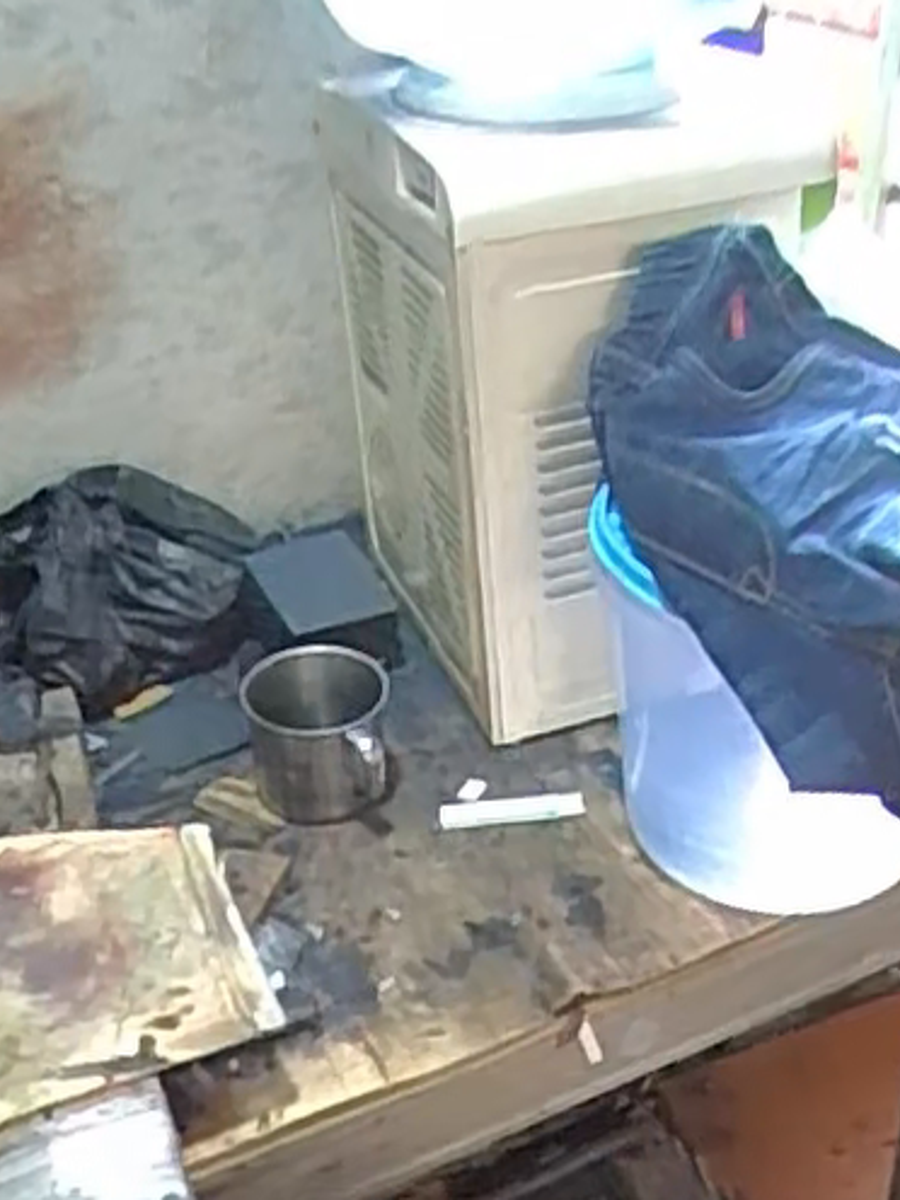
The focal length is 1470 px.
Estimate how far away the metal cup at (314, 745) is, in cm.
84.3
